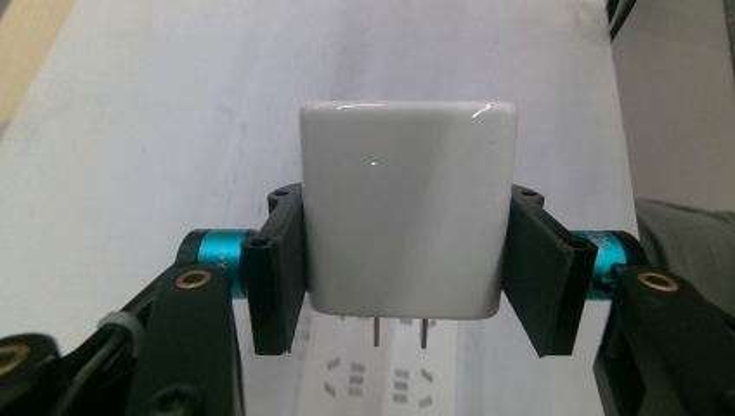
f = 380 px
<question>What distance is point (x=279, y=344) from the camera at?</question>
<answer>That's 7.8 cm.</answer>
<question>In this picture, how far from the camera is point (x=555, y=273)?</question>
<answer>That's 7.4 cm.</answer>
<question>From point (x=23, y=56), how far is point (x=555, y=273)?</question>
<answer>Around 46.8 cm, point to point.</answer>
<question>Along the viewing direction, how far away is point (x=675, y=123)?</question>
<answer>Looks like 82.0 cm.</answer>
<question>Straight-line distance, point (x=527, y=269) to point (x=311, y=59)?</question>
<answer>It comes to 29.6 cm.</answer>
